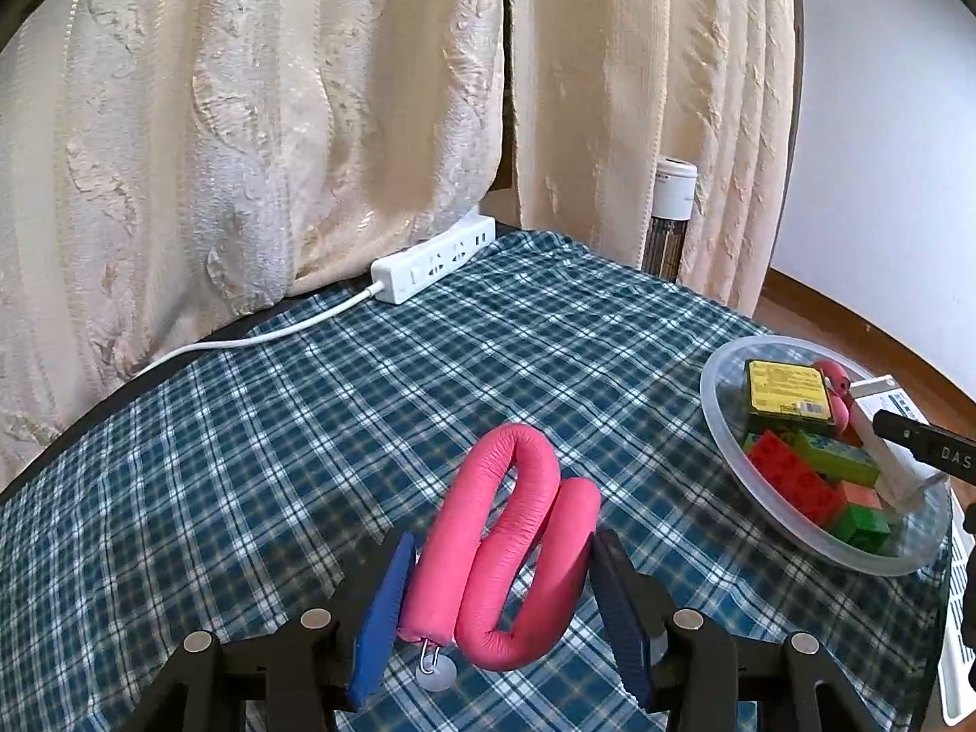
Operator: Is the bent pink foam roller too wide to fit between the fingers when they open to 0.06 m? (yes/no)
Robot: no
Operator: Relative to the green block at 839,460, is the white power strip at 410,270 on the left or the right in the image?
Robot: left
Operator: Moving the green block at 839,460 so it sits at the bent pink foam roller: farther from the camera, or closer to the camera?
Robot: closer
Operator: Which side is the green block at 839,460 on compared to the bent pink foam roller in the image, right or left?
Robot: right
Operator: Look at the bent pink foam roller. Is the white power strip farther from the camera than that, or closer?
Robot: farther
Operator: Measured from the bent pink foam roller, is the green block at 839,460 up or down in the camera frame?
Robot: up
Operator: Down or up in the picture: which way must the green block at 839,460 go to end up at the white power strip?
Robot: up
